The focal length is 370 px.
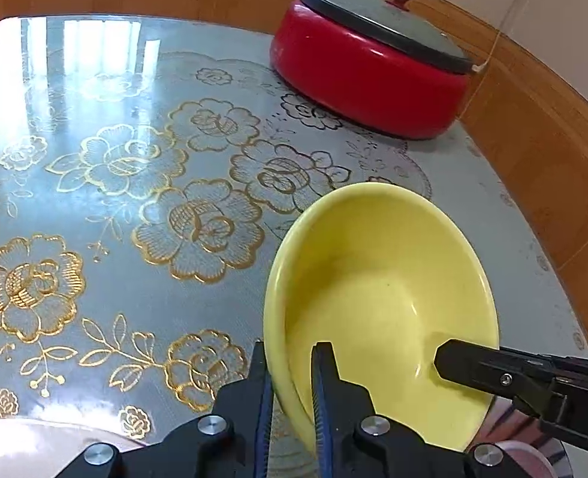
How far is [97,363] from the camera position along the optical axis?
19.9cm

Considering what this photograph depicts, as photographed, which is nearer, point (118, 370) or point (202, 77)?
point (118, 370)

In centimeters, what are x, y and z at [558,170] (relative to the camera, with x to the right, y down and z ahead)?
(89.8, -24.4, 100.2)

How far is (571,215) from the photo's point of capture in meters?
0.94

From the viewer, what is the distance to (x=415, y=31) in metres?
0.42

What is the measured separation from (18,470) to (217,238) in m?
0.22

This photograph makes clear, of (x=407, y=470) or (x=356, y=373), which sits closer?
(x=407, y=470)

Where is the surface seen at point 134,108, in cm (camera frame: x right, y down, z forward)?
(-18.2, -15.2, 37.7)

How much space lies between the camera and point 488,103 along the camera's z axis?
1326 millimetres

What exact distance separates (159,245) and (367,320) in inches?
7.05

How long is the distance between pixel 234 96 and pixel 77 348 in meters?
0.36

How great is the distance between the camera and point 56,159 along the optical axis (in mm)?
296

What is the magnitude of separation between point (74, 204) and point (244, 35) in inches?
20.12

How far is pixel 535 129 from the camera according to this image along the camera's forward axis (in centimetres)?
110.0

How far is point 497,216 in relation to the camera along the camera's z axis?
1.547 ft

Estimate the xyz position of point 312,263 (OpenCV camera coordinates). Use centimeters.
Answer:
(0.8, 1.0, 15.0)

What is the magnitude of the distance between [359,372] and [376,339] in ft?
0.06

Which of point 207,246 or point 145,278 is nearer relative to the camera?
point 145,278

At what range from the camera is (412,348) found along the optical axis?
0.16 metres

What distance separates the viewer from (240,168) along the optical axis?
0.36 metres

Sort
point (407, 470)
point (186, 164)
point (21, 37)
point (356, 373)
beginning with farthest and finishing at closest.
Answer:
point (21, 37) > point (186, 164) > point (356, 373) > point (407, 470)

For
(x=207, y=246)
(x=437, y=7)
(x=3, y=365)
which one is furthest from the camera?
(x=437, y=7)

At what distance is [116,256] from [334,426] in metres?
0.23
